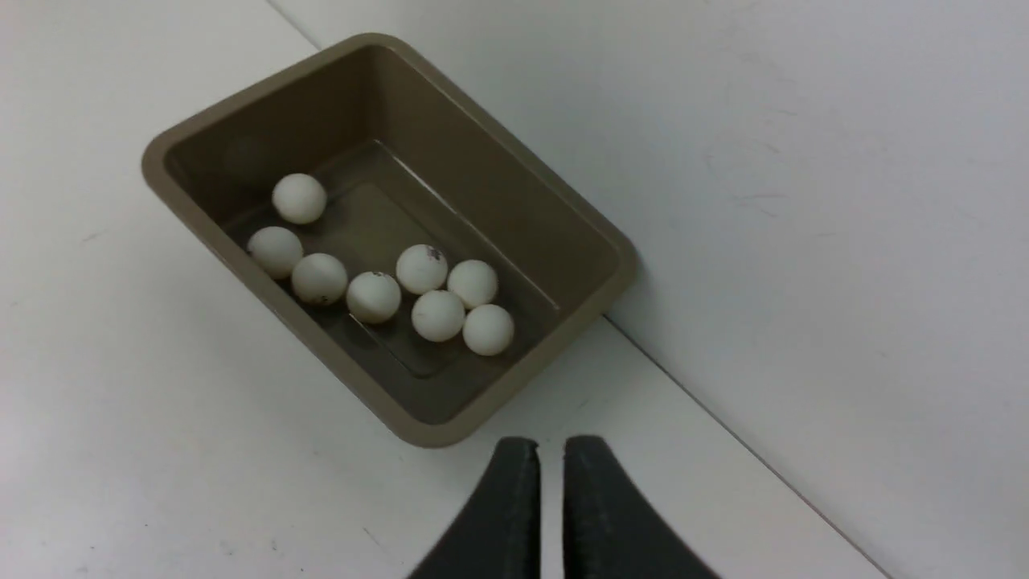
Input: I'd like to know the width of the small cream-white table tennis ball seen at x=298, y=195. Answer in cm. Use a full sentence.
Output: The estimated width of the small cream-white table tennis ball seen at x=298, y=195 is 4.1 cm.
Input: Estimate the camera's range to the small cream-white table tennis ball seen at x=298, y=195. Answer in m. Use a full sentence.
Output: The depth of the small cream-white table tennis ball seen at x=298, y=195 is 0.579 m.
